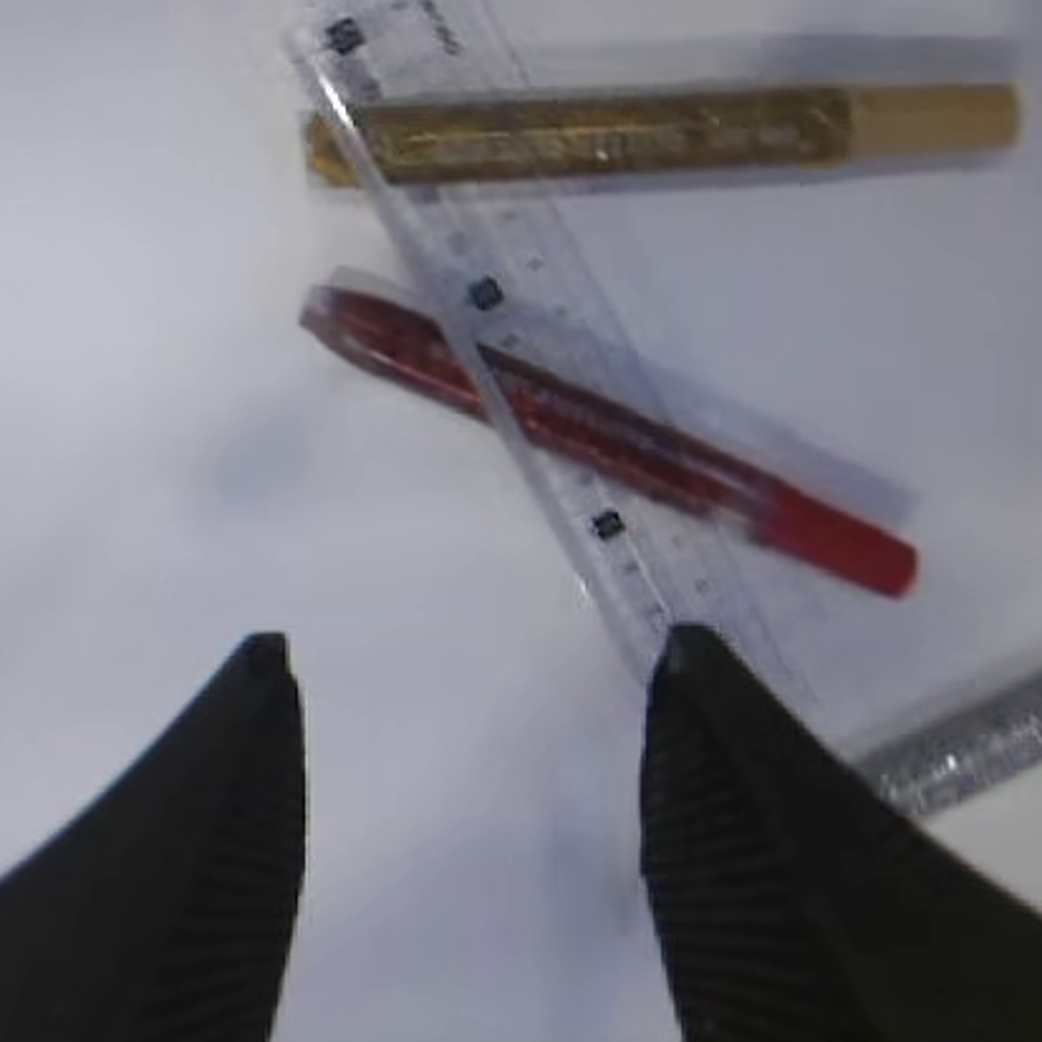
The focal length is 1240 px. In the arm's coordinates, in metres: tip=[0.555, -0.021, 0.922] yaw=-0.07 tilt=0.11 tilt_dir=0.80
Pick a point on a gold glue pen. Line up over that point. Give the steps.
Gold glue pen: pixel (654, 129)
Spot straight below the gripper: (413, 327)
Offset right in the image ≈ 0.046 m
Offset up in the image ≈ 0.036 m
Image right, in the arm's axes = (cos(yaw), sin(yaw)) = (cos(-0.07), sin(-0.07)) = (0.998, -0.070)
Image up, in the arm's axes = (-sin(yaw), cos(yaw)) = (0.070, 0.998)
Move = offset right · image right + offset up · image up = 0.046 · (0.998, -0.070) + 0.036 · (0.070, 0.998) = (0.048, 0.033) m
New position = tip + move = (0.555, -0.021) + (0.048, 0.033) = (0.603, 0.012) m
Length of the move = √(0.048² + 0.033²) = 0.058 m
Lined up already (within 0.02 m)? 0.058 ≥ 0.02, so no
